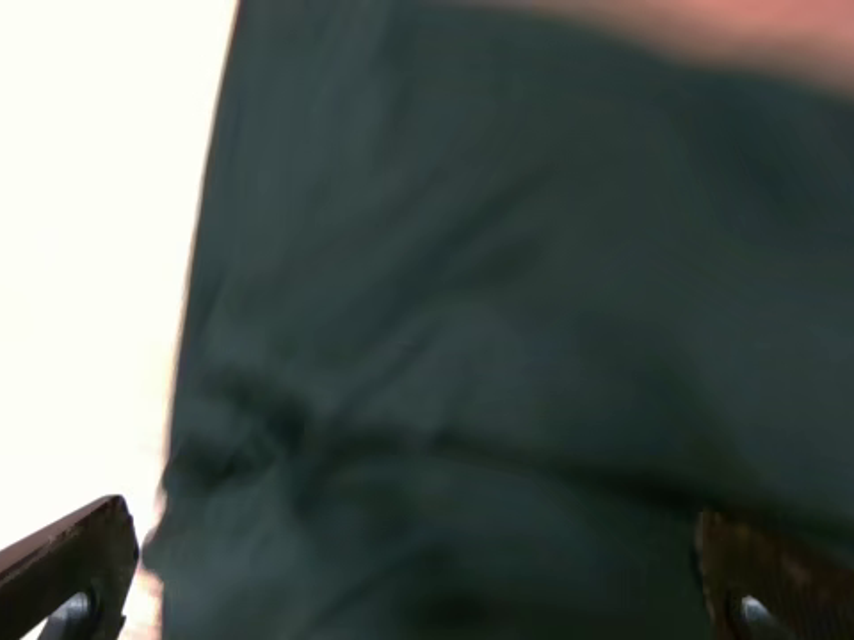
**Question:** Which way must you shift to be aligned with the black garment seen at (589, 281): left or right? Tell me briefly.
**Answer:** Right, judging by the image.

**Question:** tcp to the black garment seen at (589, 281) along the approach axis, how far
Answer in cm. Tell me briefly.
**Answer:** Around 15.0 centimeters to go.

